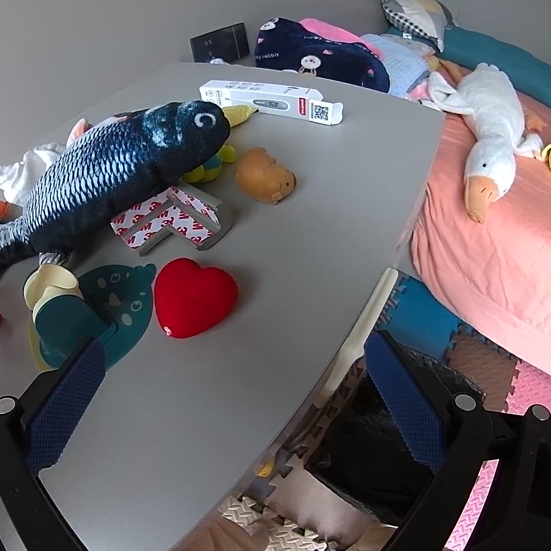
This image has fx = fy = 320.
How far should the jaws open to grab the red heart cushion? A rough figure will do. -> 4 centimetres
What is the distance between the camera and the white thermometer box? A rough figure will do. -> 31 centimetres
